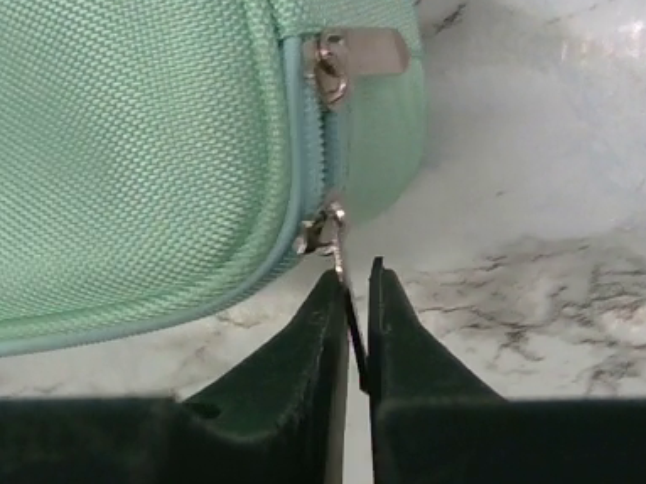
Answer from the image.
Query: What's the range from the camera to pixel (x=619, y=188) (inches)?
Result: Approx. 8.0 inches.
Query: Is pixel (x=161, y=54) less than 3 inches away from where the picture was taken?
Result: No.
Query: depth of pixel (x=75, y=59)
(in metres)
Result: Approx. 0.124 metres.
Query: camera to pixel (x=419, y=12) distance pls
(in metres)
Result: Approx. 0.211 metres.
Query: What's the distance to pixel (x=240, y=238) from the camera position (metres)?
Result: Approx. 0.122 metres.
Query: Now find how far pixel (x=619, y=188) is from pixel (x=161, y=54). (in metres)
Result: Approx. 0.152 metres.
